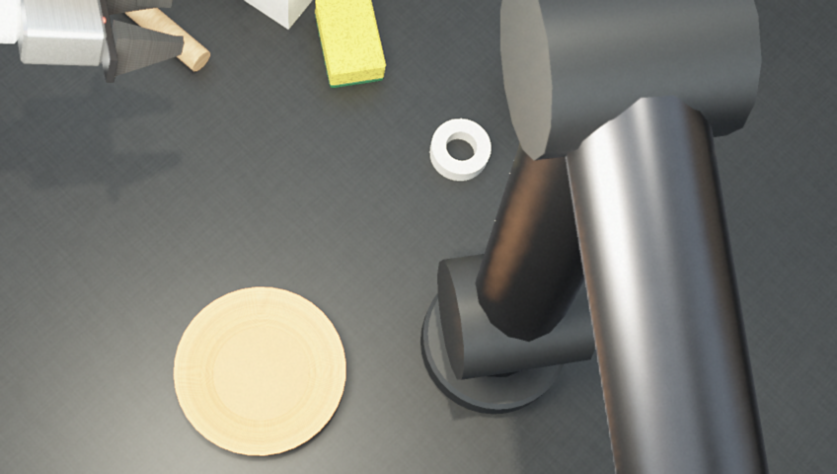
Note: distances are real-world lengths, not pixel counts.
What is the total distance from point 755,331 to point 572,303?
28.8cm

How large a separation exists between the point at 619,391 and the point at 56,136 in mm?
724

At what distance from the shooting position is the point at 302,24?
120.8 cm

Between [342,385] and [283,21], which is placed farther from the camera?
[283,21]

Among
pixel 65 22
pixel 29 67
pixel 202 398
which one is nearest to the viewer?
pixel 65 22

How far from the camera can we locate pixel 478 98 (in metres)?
1.20

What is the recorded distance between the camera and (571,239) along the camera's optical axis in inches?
30.49

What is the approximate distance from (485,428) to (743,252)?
322 millimetres

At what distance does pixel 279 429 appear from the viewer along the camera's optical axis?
1.07 meters

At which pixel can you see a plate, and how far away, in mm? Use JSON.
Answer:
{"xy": [260, 370], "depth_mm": 1088}

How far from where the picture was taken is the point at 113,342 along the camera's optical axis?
3.566 ft

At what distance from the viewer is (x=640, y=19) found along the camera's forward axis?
1.952ft

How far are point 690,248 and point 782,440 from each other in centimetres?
59.3

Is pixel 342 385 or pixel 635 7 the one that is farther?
pixel 342 385

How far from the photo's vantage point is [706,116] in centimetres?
62.1

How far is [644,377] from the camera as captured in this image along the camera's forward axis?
23.66 inches

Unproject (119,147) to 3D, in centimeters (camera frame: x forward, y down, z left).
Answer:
(114.7, -8.8, 29.3)

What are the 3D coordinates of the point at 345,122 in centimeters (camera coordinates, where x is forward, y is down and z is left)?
(117.9, -11.5, 7.3)
